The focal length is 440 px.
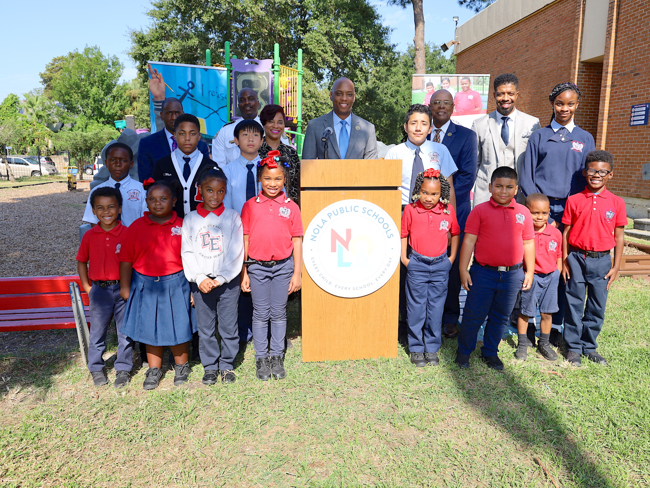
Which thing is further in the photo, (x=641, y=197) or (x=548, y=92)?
(x=548, y=92)

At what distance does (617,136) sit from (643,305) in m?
7.80

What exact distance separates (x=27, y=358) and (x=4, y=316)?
79cm

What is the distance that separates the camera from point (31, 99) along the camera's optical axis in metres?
42.6

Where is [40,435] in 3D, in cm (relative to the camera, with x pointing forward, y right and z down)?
(281, -176, 119)

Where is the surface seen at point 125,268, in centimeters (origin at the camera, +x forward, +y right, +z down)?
(335, -148, 18)

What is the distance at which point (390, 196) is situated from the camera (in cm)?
357

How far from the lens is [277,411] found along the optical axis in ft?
9.91

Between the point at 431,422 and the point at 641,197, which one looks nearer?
the point at 431,422

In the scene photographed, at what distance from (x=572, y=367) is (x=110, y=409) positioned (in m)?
3.51

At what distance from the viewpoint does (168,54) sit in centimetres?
2476

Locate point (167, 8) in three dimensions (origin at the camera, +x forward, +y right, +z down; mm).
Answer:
(24699, -8644, -12941)

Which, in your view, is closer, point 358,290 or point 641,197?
point 358,290

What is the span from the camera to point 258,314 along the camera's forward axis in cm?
352

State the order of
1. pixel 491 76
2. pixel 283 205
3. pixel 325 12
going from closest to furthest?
pixel 283 205, pixel 491 76, pixel 325 12

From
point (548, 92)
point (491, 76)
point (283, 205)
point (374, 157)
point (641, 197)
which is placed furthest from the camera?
point (491, 76)

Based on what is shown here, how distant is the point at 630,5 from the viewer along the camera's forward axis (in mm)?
10320

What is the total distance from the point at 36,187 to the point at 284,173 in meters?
24.4

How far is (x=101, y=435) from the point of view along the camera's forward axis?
280 centimetres

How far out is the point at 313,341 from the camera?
3.68 m

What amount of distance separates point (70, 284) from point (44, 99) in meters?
46.7

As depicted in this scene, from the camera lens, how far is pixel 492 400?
3.11 m

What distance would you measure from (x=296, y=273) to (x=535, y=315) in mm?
2284
